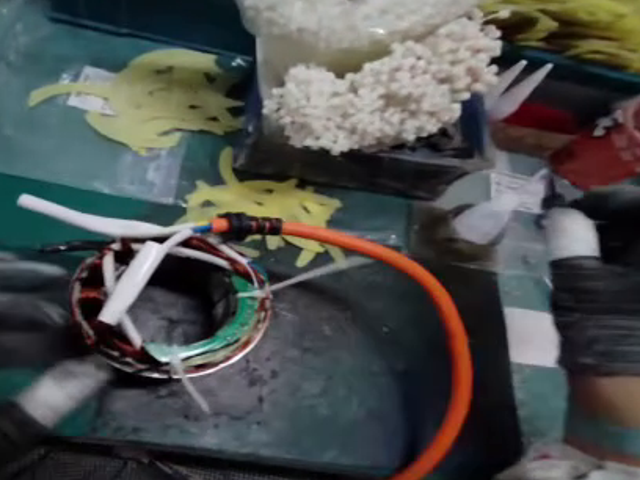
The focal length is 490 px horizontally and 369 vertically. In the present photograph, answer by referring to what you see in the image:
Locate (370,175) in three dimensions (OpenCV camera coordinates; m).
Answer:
(0.036, -0.070, 0.439)

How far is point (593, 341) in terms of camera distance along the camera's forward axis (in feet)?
0.978

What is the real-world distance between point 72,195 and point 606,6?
44.2 cm

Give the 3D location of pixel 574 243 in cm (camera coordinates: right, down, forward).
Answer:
(13.7, 0.5, 32.1)

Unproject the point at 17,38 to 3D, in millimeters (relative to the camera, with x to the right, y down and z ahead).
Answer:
(-262, -234, 401)

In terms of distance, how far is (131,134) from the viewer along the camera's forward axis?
39.1cm

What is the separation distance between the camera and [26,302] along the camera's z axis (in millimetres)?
184

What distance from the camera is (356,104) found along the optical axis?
1.067ft

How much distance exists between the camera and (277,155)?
40.5 cm

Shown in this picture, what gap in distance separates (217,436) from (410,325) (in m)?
0.186

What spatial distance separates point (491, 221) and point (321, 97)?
20.1cm

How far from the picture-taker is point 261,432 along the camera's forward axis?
1.032 feet

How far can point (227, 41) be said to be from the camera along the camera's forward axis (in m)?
0.465

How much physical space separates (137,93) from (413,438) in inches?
16.61

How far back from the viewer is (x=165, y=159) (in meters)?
0.395

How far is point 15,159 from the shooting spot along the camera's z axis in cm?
34.1
